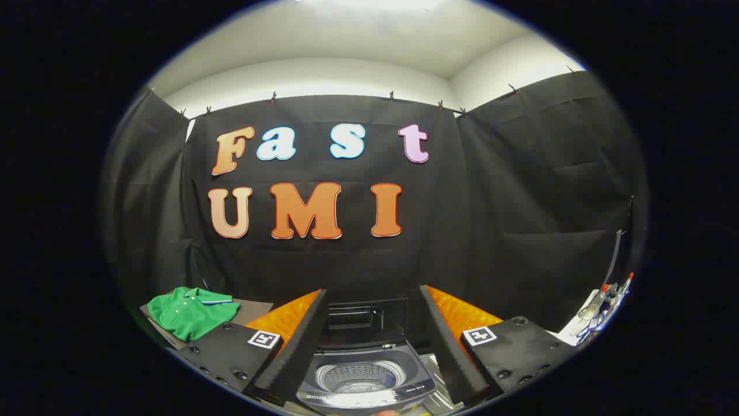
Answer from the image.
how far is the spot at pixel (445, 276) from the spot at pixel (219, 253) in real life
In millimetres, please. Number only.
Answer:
1439
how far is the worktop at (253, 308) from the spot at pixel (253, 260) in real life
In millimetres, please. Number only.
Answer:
592
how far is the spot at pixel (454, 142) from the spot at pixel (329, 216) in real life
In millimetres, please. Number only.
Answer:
1024
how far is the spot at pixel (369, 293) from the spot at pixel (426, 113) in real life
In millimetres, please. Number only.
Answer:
1433
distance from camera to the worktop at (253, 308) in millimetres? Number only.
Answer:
410
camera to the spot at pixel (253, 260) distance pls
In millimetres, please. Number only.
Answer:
909
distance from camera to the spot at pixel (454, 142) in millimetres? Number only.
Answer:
1192
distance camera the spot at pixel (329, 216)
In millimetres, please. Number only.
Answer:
972
